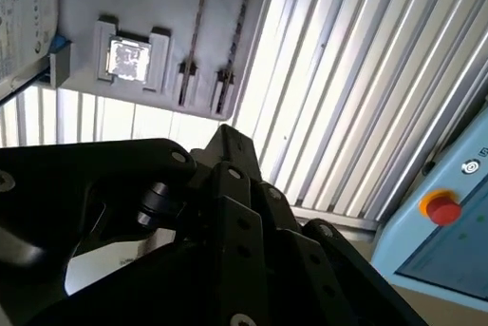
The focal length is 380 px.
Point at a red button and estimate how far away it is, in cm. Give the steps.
Pixel: (442, 208)
Edge pixels: (428, 193), (455, 220)
Size in the image = sqrt((455 - 428)^2 + (220 - 193)^2) = 38 px
True size ≈ 3.6 cm
Distance from the camera = focal length * true size / size in the image = 380 * 3.6 / 38 = 36.0 cm
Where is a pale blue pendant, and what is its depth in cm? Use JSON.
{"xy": [470, 240], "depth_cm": 42.0}
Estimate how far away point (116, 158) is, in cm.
9.8
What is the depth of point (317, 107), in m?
0.377
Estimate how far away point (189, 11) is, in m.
0.322
